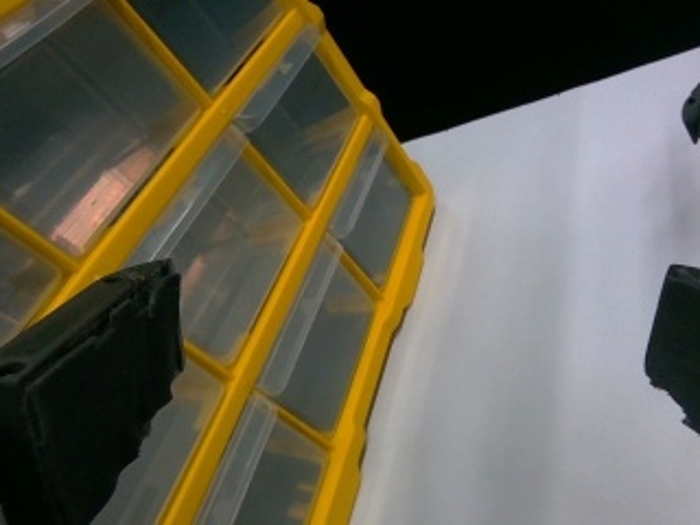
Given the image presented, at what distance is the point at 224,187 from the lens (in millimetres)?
276

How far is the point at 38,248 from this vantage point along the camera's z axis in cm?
19.8

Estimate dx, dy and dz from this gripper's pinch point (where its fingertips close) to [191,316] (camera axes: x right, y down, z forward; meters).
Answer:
(-0.096, 0.020, 0.136)

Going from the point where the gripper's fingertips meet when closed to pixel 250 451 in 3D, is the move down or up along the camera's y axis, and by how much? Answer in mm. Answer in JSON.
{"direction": "down", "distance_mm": 92}

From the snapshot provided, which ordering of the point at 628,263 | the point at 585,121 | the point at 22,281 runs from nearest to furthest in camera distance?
the point at 22,281 → the point at 628,263 → the point at 585,121

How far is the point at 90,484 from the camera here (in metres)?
0.067

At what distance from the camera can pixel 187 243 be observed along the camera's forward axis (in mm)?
252

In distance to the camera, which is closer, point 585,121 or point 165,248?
point 165,248

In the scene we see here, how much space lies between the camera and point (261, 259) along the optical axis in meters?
0.292

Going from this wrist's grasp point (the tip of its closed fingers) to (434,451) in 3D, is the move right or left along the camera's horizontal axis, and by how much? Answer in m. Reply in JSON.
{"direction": "right", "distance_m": 0.039}

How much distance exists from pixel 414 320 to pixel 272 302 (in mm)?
136

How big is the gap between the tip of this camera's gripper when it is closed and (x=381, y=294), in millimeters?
269

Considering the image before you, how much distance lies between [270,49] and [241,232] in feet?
0.405

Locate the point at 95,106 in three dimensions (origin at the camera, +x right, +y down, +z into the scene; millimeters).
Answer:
(-119, -73, 227)

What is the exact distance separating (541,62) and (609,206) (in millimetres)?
255

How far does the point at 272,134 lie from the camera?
314mm

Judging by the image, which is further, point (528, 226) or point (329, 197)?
point (528, 226)

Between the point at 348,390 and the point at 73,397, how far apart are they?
28.6 centimetres

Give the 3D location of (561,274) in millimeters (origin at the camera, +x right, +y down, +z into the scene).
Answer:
(150, 8, 330)

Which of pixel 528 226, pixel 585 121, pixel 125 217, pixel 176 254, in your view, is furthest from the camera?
pixel 585 121

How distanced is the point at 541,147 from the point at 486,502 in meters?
0.308

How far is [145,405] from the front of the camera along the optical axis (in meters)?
0.080

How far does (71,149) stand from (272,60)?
144 mm

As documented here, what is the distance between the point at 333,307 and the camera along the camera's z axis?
336mm

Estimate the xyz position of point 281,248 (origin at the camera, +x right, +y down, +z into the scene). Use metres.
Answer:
(-0.044, -0.009, 0.307)

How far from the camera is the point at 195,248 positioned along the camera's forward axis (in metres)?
0.256

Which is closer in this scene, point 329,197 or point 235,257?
point 235,257
